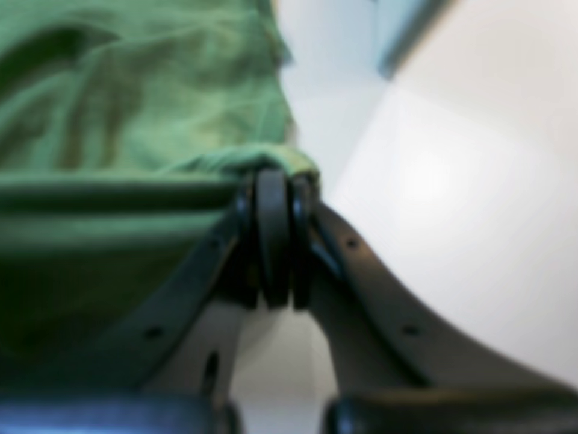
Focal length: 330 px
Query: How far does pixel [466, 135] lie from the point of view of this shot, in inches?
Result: That's 14.6in.
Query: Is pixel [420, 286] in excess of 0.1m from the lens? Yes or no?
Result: Yes
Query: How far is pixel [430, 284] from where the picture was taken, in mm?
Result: Depth: 306mm.
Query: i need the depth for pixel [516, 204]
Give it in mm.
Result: It's 369mm away.
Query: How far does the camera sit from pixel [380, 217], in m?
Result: The depth is 0.306m.
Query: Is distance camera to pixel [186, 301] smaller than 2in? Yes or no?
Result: No
